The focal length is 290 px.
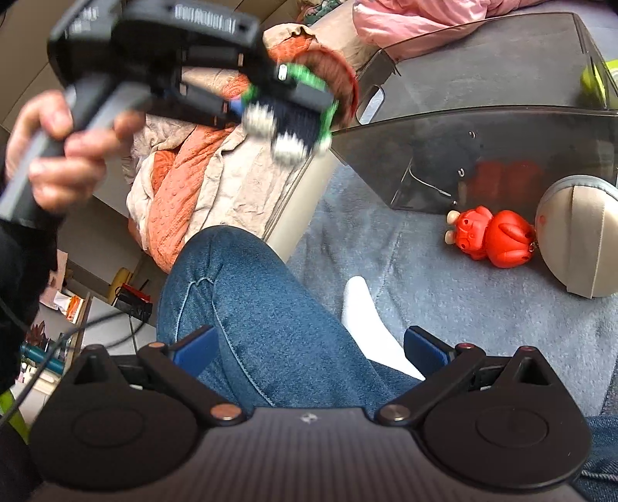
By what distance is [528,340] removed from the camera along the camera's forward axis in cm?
17.7

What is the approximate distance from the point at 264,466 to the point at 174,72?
207 mm

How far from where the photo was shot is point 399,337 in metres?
0.270

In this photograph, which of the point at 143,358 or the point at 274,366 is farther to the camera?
the point at 274,366

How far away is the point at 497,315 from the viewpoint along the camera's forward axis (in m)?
0.209

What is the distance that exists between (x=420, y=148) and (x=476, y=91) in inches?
10.82

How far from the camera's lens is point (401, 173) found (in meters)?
0.275

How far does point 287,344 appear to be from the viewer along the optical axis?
0.224 meters

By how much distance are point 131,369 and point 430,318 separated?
0.834 feet

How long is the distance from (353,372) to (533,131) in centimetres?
23.6

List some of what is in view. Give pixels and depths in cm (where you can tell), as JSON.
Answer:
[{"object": "bin", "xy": [482, 154], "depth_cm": 18.6}, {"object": "doll", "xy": [297, 123]}, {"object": "jeans-clad knee", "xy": [262, 309], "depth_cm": 23.5}, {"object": "blue blanket", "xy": [425, 293], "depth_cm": 27.3}, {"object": "red toy pig", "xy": [491, 238], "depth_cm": 21.5}, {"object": "white sock", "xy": [367, 313], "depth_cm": 28.1}]

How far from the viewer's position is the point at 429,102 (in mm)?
407

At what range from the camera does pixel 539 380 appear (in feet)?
0.203

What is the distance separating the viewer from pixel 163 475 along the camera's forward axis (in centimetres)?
3.3

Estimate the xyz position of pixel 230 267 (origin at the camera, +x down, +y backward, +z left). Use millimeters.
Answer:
(5, -253, 72)

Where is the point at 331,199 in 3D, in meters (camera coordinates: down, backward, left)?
(-0.102, -0.455, -0.036)

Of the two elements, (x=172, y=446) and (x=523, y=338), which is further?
(x=523, y=338)

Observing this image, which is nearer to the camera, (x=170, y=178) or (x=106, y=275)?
(x=170, y=178)
